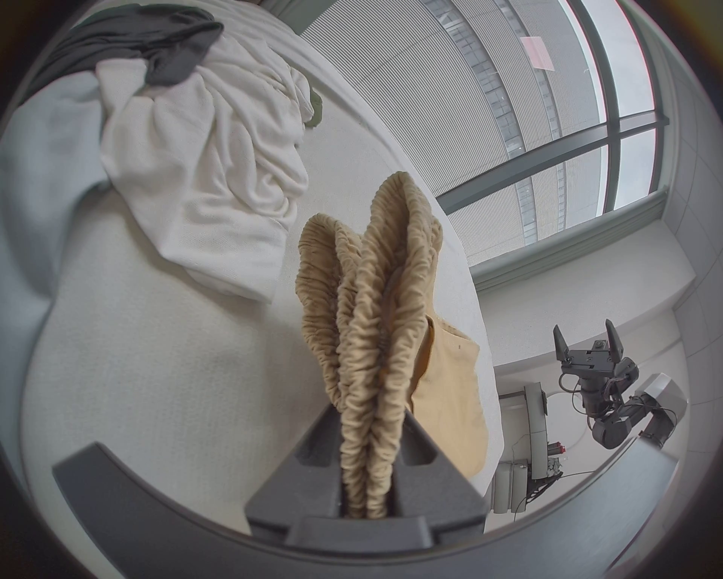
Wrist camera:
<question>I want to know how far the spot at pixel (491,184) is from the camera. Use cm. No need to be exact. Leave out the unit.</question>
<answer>104</answer>
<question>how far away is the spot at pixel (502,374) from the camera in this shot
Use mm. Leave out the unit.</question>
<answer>1804</answer>
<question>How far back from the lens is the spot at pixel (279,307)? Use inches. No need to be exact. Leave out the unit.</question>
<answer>5</answer>
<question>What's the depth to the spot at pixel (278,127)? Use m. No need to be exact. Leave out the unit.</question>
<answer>0.10</answer>
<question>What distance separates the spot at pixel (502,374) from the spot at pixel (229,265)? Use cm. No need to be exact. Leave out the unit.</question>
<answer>258</answer>
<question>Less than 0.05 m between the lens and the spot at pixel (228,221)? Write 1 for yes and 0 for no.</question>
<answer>0</answer>
